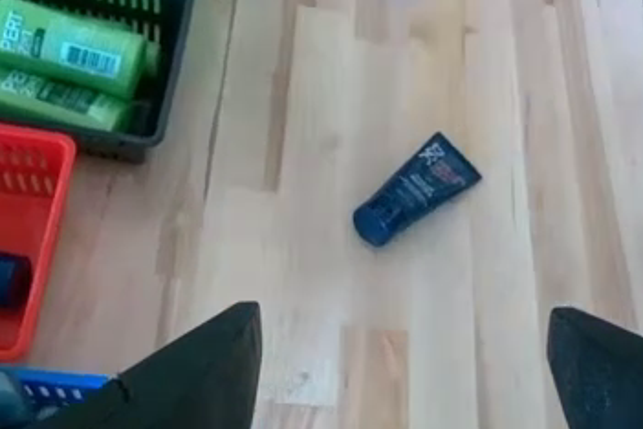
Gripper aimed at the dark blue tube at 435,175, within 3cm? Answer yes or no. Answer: No.
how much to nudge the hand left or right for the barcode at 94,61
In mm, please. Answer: 152mm to the left, more or less.
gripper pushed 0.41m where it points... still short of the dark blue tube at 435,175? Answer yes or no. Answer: No.
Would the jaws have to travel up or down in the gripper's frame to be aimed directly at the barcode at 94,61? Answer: For pointing at the barcode at 94,61, the required vertical shift in the tool frame is up.
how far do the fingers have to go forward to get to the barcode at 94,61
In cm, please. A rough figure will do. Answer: Close to 23cm.
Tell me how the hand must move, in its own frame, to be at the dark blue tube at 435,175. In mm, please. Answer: You'd move 43mm to the right, 47mm down and 283mm forward.
